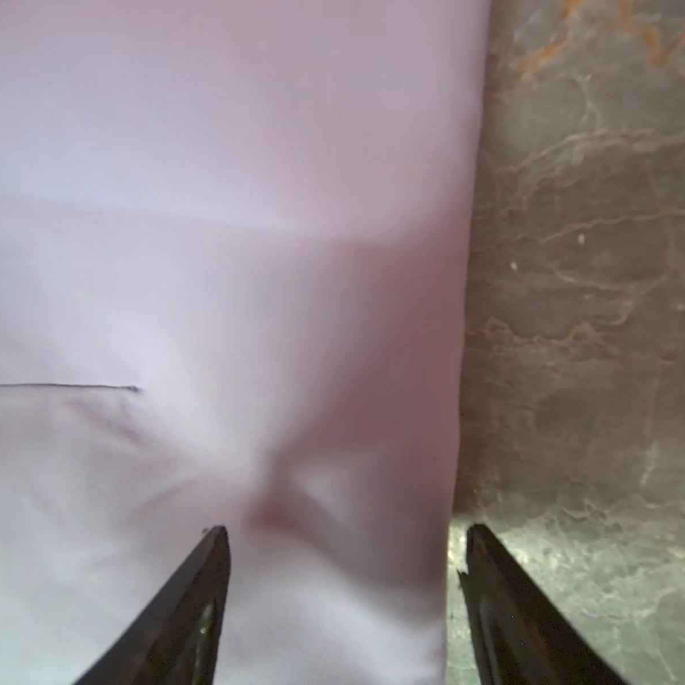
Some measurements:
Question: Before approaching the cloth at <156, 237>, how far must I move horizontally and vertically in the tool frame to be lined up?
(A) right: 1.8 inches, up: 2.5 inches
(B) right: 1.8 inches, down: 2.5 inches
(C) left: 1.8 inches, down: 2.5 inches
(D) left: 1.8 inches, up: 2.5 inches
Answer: (D) left: 1.8 inches, up: 2.5 inches

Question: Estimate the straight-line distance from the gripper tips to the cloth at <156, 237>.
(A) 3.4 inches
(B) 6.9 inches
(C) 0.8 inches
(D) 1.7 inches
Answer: (A) 3.4 inches

